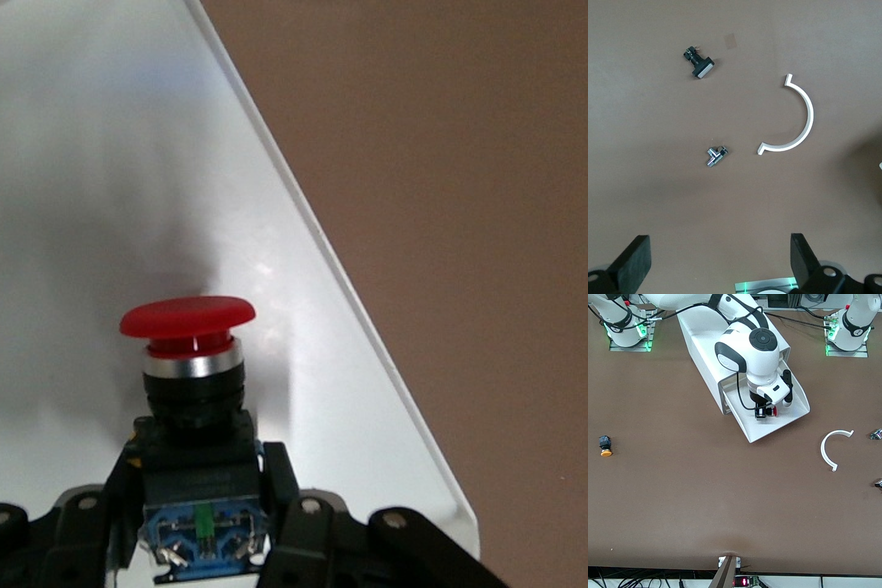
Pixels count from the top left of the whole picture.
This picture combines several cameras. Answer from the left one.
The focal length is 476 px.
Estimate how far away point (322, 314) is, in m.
0.18
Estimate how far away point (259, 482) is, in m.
0.13
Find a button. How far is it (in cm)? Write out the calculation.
Location: (187, 319)
Endpoints: (121, 332), (241, 323)
Span in pixels = sqrt((241 - 121)**2 + (332 - 323)**2) = 120 px
Real span ~ 3.3 cm
Distance = focal length * real span / span in pixels = 476 * 3.3 / 120 = 13.1 cm
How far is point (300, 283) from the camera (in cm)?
17.5
